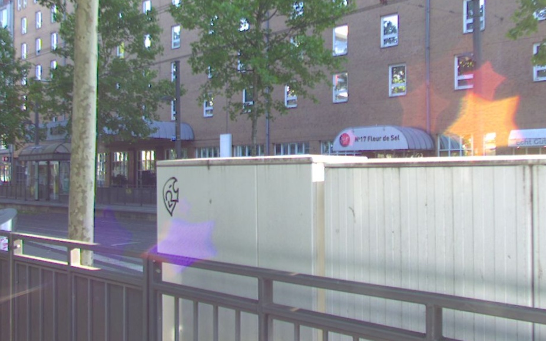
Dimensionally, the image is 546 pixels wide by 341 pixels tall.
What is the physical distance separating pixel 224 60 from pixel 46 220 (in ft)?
32.3

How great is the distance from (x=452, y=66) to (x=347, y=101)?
21.6 ft

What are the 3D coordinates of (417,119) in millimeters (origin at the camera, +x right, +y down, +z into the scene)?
(7707, -2644, 31512)

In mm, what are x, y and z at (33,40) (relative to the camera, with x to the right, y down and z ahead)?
(-25593, -13499, 61917)

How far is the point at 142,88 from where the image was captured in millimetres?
29416

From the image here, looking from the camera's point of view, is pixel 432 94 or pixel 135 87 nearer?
pixel 135 87

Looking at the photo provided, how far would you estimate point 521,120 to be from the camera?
27887 millimetres

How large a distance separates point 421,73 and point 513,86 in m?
4.93

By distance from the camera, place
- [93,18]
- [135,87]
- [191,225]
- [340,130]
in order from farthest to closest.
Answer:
1. [340,130]
2. [135,87]
3. [191,225]
4. [93,18]

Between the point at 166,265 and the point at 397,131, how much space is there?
66.5 feet

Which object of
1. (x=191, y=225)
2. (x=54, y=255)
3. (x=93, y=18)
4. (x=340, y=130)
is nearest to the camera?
(x=93, y=18)

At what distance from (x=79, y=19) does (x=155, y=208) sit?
6.05 feet

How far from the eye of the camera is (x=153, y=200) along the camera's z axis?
299 cm

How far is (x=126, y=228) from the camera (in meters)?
19.2

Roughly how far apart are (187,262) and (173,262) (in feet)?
0.86

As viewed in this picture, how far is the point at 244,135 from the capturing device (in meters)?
40.3

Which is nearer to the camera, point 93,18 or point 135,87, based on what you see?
point 93,18

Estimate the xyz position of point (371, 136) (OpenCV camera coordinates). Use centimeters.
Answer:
(504, -166, 3016)

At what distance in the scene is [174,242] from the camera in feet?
48.0

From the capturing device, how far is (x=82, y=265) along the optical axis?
948cm

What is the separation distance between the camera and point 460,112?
1176 inches

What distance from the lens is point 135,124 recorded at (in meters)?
29.2

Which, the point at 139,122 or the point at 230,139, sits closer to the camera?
the point at 139,122
